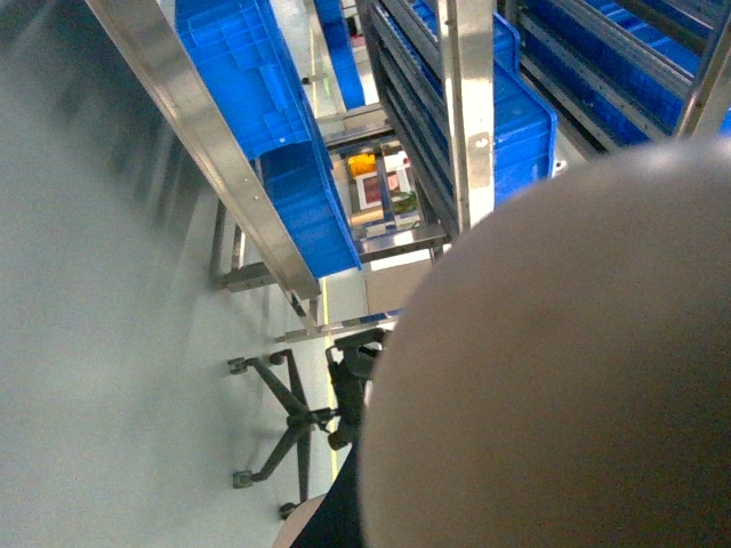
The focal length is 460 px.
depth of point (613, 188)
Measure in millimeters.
77 millimeters
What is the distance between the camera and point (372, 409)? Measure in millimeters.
93 millimeters
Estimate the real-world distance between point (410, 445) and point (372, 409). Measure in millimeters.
14 millimeters
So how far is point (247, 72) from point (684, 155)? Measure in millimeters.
992 millimeters
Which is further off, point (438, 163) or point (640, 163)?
Point (438, 163)
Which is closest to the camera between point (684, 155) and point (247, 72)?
Point (684, 155)
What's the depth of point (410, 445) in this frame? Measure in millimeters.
81 millimeters
